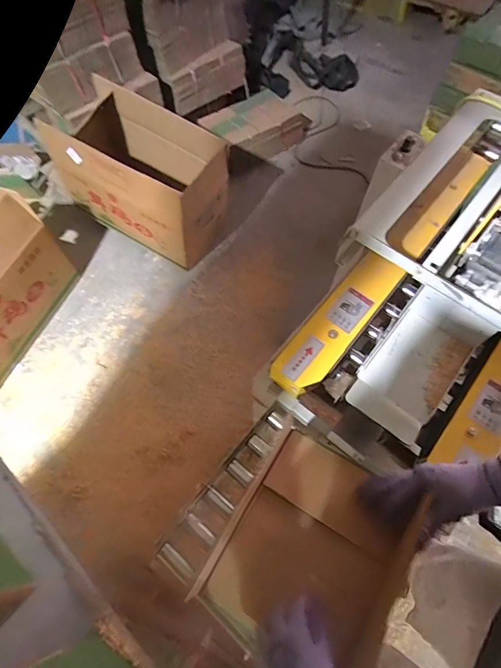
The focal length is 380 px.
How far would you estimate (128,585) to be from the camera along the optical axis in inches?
40.73

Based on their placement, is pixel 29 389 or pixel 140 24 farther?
pixel 140 24

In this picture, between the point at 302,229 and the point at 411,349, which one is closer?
the point at 411,349

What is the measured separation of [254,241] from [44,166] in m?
1.102

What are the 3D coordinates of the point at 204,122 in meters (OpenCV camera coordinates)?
(-0.207, -0.954, 1.733)

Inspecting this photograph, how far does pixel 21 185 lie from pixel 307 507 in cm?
190.2

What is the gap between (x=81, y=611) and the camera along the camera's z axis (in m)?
0.442

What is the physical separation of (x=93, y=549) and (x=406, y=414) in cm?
104.8

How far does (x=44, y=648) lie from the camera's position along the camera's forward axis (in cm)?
40.5

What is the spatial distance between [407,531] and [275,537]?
177 mm

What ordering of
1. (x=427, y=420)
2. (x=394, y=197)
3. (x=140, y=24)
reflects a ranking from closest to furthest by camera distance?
(x=427, y=420)
(x=394, y=197)
(x=140, y=24)

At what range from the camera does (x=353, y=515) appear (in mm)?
534

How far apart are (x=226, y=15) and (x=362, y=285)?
5.339 feet

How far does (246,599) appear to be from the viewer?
48.9 cm

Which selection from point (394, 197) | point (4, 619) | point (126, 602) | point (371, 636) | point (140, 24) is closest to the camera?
point (4, 619)

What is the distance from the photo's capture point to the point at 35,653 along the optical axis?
1.307 feet

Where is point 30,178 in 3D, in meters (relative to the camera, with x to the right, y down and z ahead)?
(-1.058, -0.750, 1.846)

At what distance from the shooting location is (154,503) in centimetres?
124.4

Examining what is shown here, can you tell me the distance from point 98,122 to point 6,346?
948 mm

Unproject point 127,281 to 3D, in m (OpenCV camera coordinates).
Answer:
(-0.526, -0.225, 1.639)

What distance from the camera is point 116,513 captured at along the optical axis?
121.0 cm

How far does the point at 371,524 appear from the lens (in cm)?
52.5

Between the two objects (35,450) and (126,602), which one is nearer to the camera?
(126,602)
